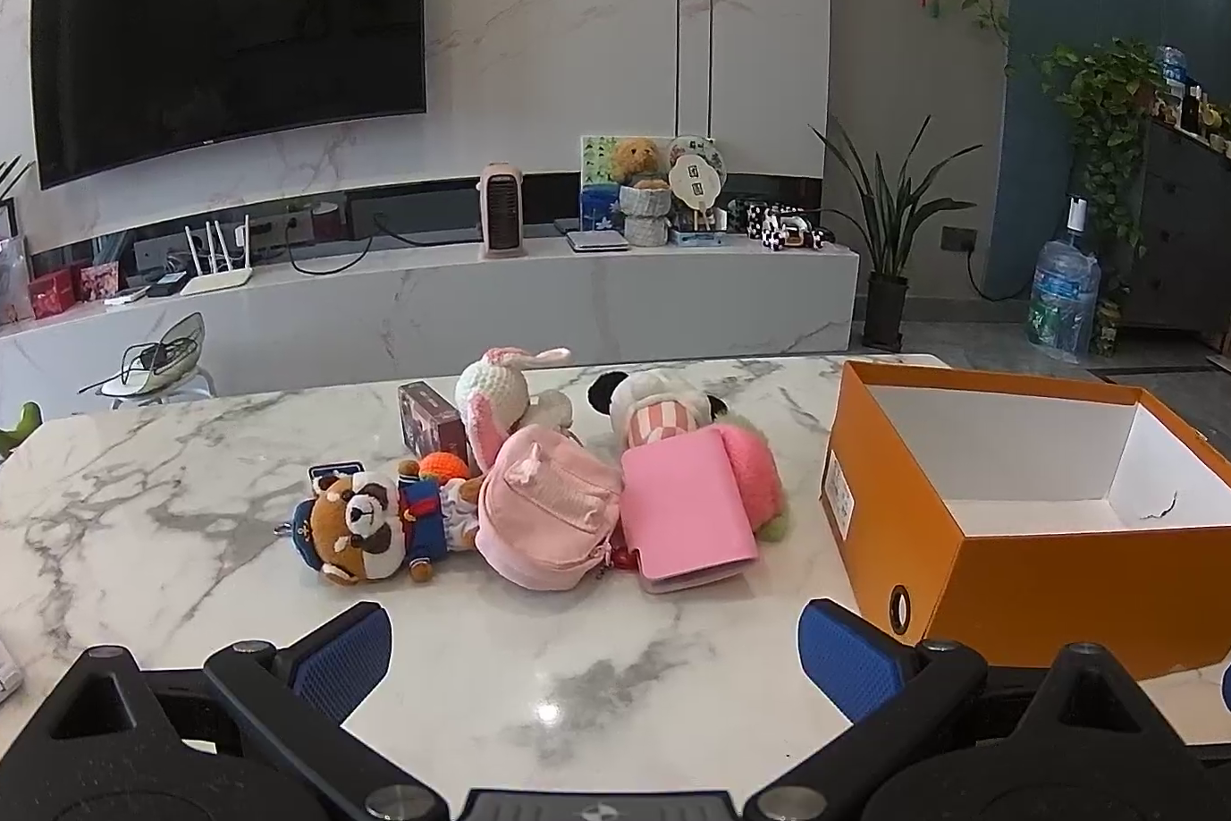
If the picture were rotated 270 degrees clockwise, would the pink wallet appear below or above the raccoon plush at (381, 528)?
Above
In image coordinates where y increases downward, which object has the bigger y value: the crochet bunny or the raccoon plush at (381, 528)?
The raccoon plush
